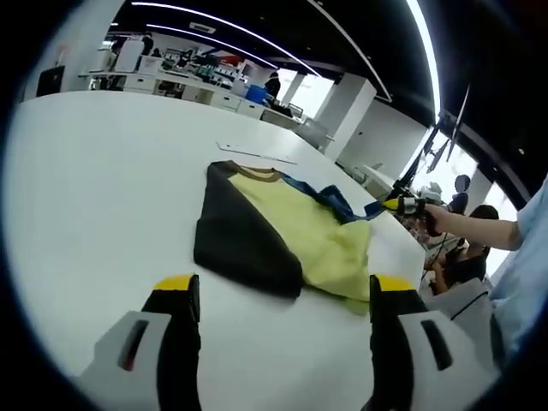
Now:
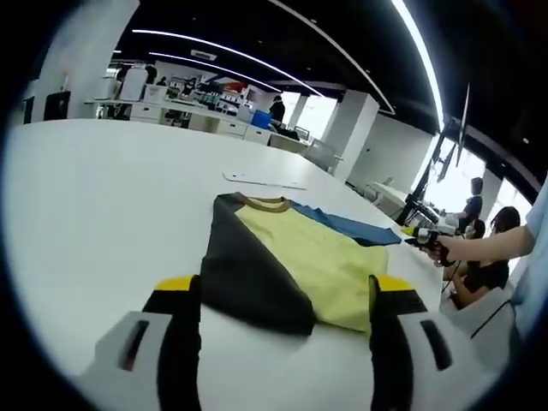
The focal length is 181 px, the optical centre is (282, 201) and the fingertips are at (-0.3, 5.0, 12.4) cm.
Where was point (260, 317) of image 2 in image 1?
[252, 277]
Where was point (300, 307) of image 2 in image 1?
[290, 269]
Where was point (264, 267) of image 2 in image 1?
[256, 230]
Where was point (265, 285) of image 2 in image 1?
[256, 246]
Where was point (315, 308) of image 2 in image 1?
[304, 272]
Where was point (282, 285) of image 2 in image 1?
[274, 247]
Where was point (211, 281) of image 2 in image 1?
[204, 242]
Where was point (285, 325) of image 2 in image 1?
[275, 285]
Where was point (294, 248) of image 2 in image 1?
[283, 215]
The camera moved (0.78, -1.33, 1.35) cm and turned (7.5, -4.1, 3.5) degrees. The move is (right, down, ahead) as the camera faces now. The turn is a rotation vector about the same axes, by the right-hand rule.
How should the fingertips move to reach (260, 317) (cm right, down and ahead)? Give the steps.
Match in image 1: (252, 277)
Lens distortion: too large to triangulate
Depth by eye ≈ 15.6 cm
Right of the camera ≈ -2.2 cm
Down from the camera ≈ 11.9 cm
Offset = (right, down, depth) - fingertips = (-2.2, 11.9, 15.6) - (-0.3, 5.0, 12.4) = (-1.9, 6.9, 3.2) cm
Is that point where the fingertips would close? no
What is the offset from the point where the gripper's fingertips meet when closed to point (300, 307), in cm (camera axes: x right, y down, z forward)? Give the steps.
Match in image 1: (290, 269)
Lens distortion: too large to triangulate
Depth by eye ≈ 16.4 cm
Right of the camera ≈ 1.8 cm
Down from the camera ≈ 11.0 cm
Offset = (right, down, depth) - fingertips = (1.8, 11.0, 16.4) - (-0.3, 5.0, 12.4) = (2.1, 6.0, 4.0) cm
Is that point where the fingertips would close? no
